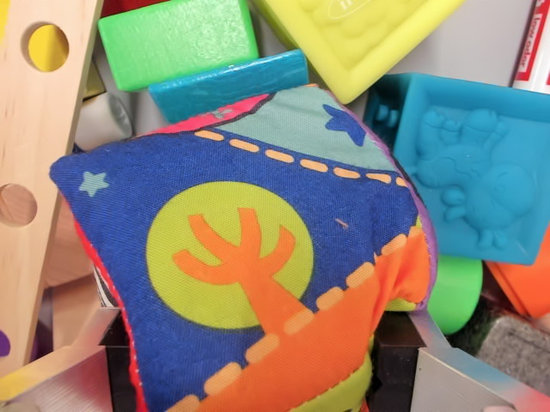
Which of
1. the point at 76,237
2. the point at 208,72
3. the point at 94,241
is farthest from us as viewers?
the point at 76,237

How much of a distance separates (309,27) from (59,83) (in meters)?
0.077

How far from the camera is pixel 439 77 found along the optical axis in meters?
0.131

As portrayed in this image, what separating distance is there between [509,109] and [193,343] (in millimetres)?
116

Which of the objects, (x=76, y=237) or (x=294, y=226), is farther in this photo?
(x=76, y=237)

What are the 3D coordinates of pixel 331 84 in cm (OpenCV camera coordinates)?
(1.5, -3.8, 13.4)

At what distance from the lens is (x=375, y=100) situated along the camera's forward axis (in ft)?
0.532

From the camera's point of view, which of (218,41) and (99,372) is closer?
(99,372)

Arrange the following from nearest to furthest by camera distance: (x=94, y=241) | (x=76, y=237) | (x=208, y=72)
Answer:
(x=94, y=241)
(x=208, y=72)
(x=76, y=237)

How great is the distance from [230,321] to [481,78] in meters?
0.155

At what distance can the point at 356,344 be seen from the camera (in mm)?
85

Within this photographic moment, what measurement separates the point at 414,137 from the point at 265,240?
0.074 meters

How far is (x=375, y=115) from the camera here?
15.9 centimetres

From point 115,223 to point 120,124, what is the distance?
10.3cm

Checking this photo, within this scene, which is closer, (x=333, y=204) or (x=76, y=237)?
(x=333, y=204)

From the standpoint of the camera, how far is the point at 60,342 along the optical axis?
0.603 ft

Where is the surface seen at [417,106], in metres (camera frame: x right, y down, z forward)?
(0.041, -0.030, 0.132)

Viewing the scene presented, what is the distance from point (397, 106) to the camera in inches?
5.40

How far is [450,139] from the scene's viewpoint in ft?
0.444

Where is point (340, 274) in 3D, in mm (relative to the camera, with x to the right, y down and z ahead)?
(11, 13, 83)

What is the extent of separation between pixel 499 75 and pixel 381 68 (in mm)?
74

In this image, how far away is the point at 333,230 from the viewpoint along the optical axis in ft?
0.278

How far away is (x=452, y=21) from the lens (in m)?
0.174
